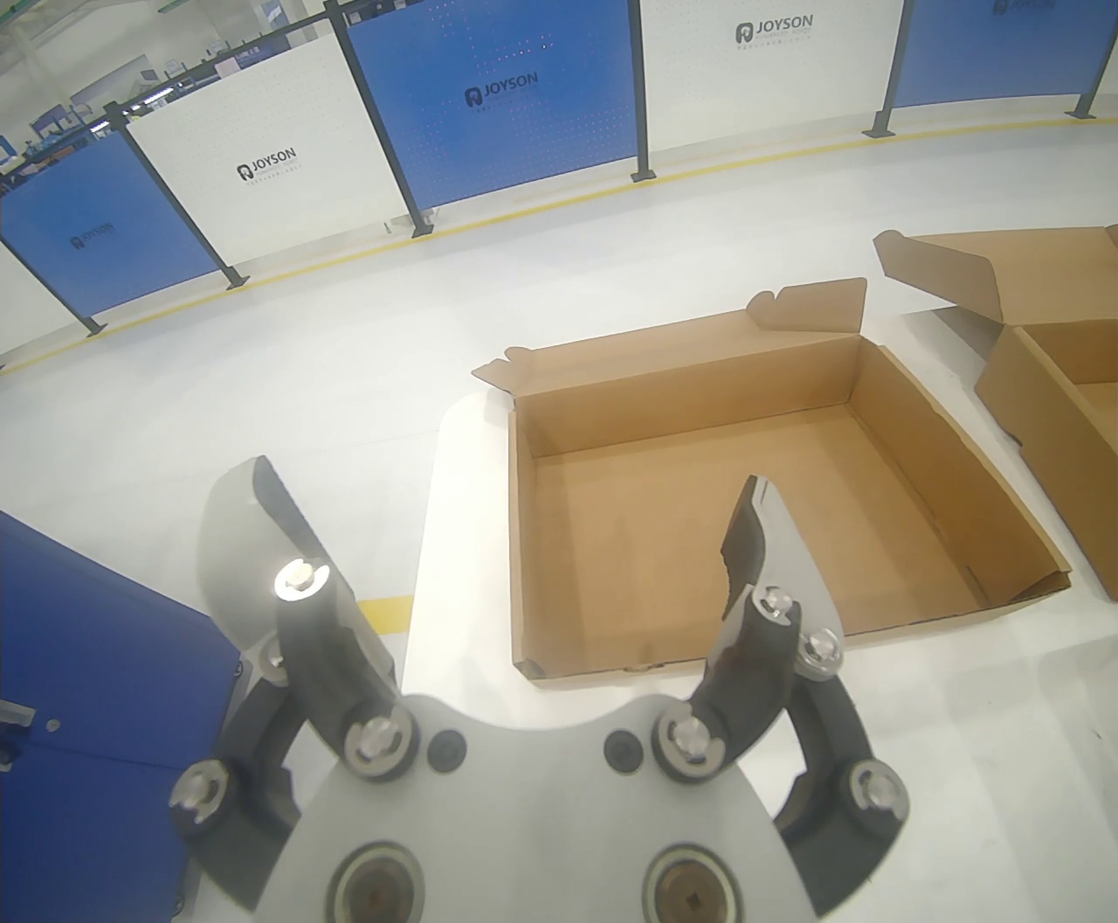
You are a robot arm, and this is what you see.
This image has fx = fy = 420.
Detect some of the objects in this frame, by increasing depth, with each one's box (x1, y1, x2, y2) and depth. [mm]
1. open cardboard box: [474, 279, 1067, 678], 394 mm
2. white partition panel: [641, 0, 902, 150], 2196 mm
3. blue partition panel: [350, 0, 636, 208], 2241 mm
4. white partition panel: [131, 35, 406, 264], 2368 mm

